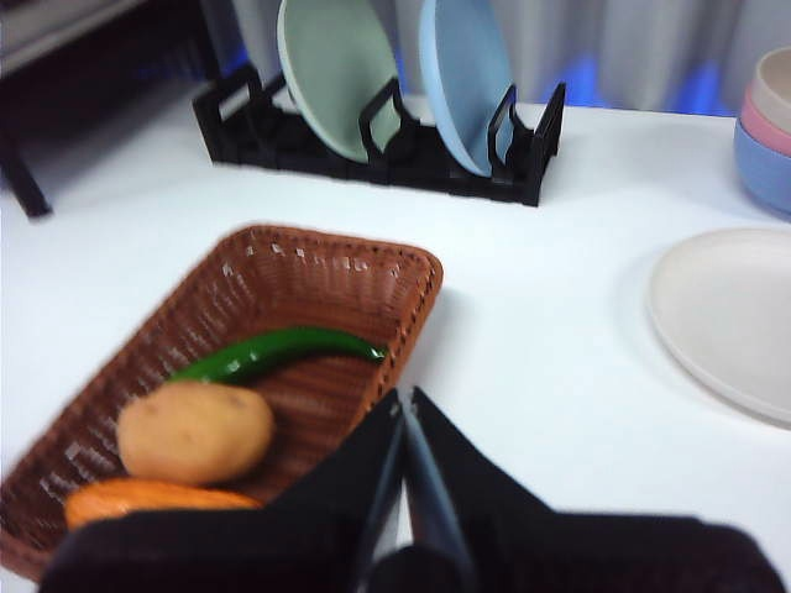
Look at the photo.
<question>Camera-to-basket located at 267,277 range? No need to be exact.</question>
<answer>482 mm</answer>
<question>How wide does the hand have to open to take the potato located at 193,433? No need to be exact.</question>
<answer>58 mm</answer>
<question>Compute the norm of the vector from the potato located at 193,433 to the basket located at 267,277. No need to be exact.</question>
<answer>186 mm</answer>
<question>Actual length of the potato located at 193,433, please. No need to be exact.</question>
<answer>88 mm</answer>
